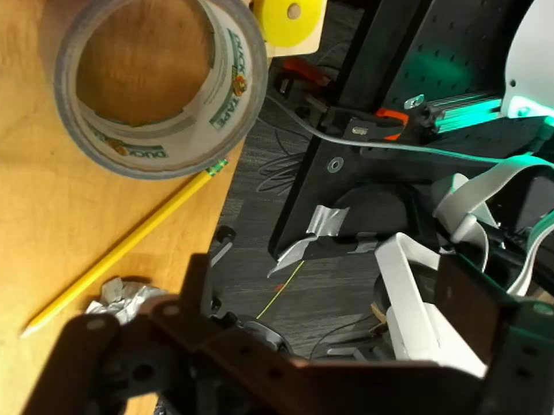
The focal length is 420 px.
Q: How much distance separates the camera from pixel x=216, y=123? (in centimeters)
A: 21.6 centimeters.
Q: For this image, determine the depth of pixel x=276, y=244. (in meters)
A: 0.486 meters.
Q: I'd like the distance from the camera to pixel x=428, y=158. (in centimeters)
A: 51.2 centimeters.
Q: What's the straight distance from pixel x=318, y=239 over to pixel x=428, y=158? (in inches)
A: 6.3 inches.
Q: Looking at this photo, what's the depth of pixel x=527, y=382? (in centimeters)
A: 8.5 centimeters.
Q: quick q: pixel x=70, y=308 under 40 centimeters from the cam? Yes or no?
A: Yes.
